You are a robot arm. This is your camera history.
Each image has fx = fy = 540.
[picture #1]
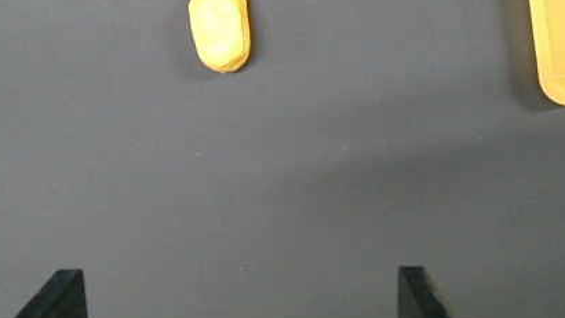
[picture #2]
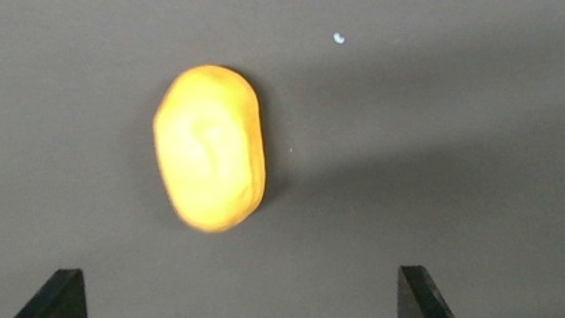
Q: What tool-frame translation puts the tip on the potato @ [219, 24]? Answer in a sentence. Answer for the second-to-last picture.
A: To touch the potato @ [219, 24], the robot must shift its gripper 4.4cm to the left, 10.4cm up and 35.0cm forward.
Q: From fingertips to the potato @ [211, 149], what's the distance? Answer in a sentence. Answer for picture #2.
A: Measured from the fingertips, the potato @ [211, 149] is 11.9cm away.
